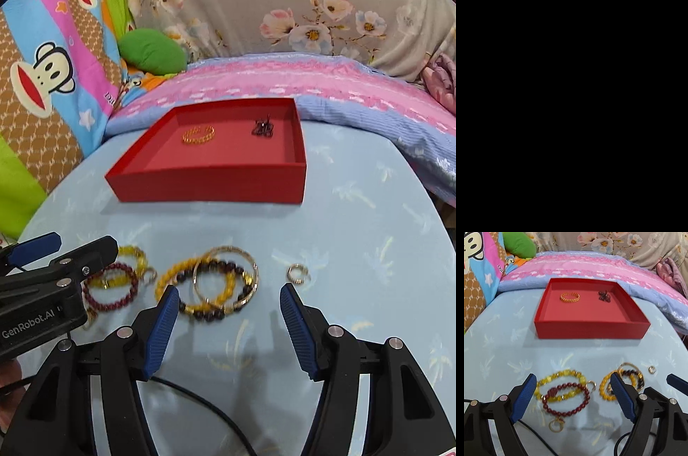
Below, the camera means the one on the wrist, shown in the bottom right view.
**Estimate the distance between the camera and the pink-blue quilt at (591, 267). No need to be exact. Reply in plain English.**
It's roughly 520 mm from the lens.

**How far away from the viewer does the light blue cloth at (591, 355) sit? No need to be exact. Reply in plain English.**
I'd say 217 mm.

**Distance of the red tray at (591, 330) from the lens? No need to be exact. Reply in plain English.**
It's about 224 mm away.

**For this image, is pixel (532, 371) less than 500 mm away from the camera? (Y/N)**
Y

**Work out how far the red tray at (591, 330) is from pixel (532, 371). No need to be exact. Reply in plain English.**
Roughly 134 mm in a straight line.

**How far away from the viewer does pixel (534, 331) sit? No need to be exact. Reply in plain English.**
249 mm, roughly.

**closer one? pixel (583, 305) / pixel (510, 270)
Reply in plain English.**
Pixel (583, 305), by the look of it.

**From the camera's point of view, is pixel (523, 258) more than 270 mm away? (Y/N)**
Y

